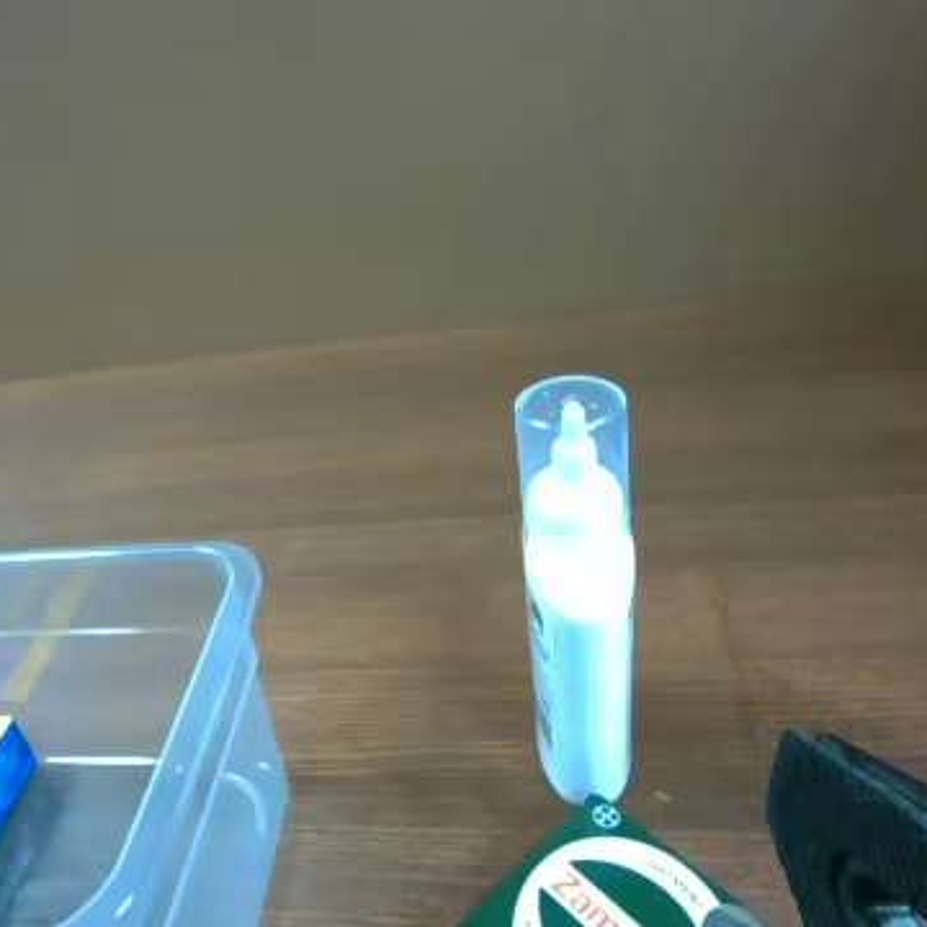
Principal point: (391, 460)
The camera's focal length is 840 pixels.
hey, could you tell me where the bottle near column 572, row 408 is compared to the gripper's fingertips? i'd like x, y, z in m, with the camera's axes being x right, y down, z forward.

[0.046, -0.048, 0.117]

